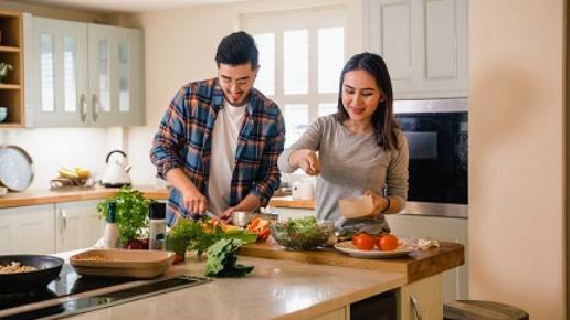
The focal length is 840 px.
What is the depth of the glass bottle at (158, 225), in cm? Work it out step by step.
Opposite edges: (157, 201), (157, 250)
Actual size: about 16.1 cm
Size in the image = 250 - 201 = 49 px
Depth = focal length * actual size / size in the image = 840 * 16.1 / 49 = 276.0 cm
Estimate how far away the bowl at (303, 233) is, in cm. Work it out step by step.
Opposite edges: (271, 235), (334, 228)
Actual size: about 20.6 cm
Size in the image = sqrt((334 - 271)^2 + (235 - 228)^2) = 63 px
Depth = focal length * actual size / size in the image = 840 * 20.6 / 63 = 274.7 cm
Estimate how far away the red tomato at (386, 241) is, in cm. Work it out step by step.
Opposite edges: (377, 242), (399, 242)
Actual size: about 6.7 cm
Size in the image = 399 - 377 = 22 px
Depth = focal length * actual size / size in the image = 840 * 6.7 / 22 = 255.8 cm
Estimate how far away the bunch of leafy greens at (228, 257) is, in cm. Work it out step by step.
Opposite edges: (205, 268), (253, 268)
Actual size: about 14.3 cm
Size in the image = 253 - 205 = 48 px
Depth = focal length * actual size / size in the image = 840 * 14.3 / 48 = 250.2 cm
